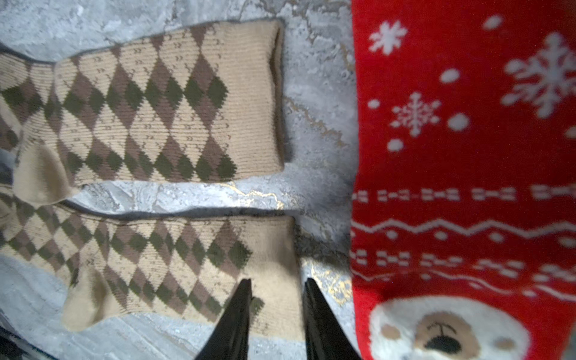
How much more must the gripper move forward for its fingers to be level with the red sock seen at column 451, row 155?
13 millimeters.

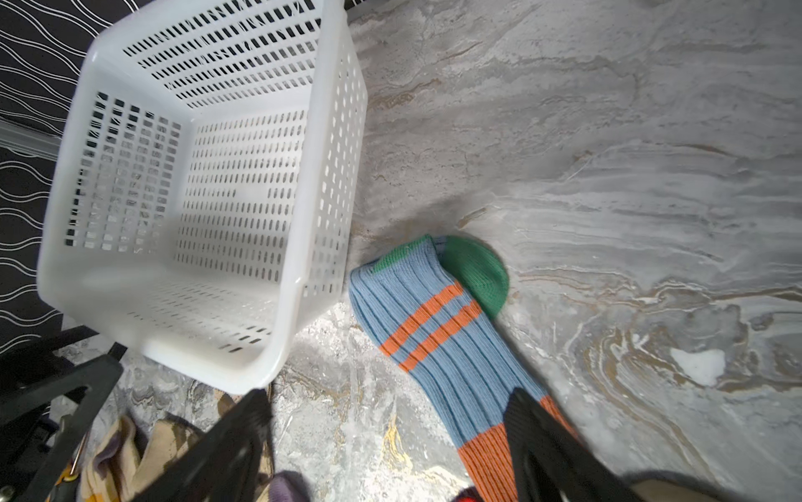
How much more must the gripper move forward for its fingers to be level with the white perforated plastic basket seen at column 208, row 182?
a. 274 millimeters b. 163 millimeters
a

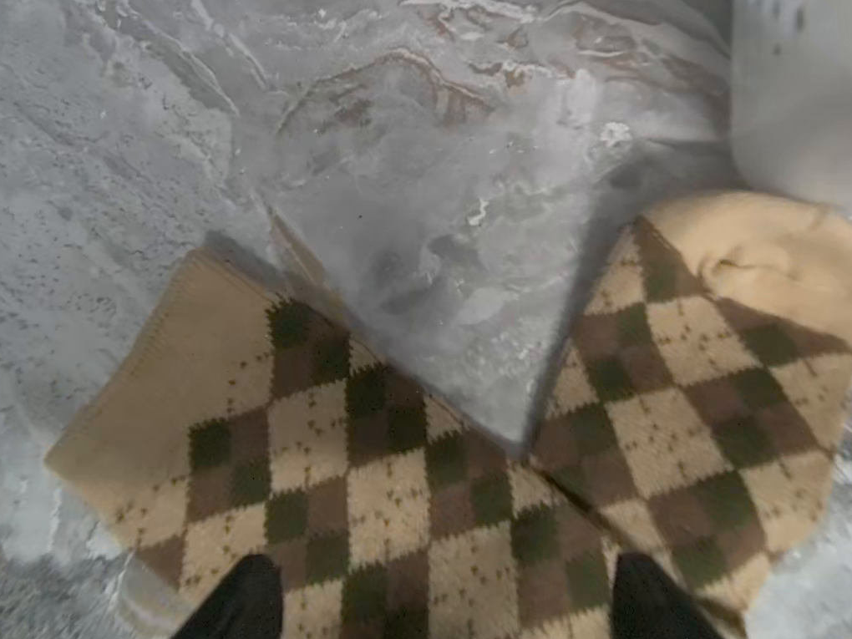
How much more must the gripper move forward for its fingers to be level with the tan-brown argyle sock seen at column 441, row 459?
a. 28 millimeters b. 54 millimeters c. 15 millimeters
b

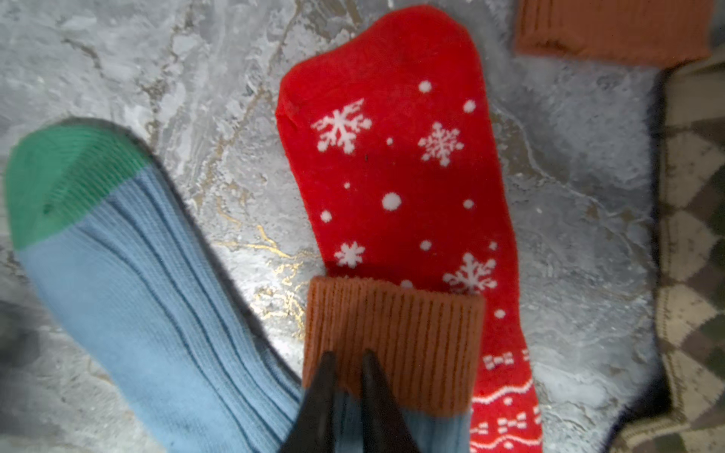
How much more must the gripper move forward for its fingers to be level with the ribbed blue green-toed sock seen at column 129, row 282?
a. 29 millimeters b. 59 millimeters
a

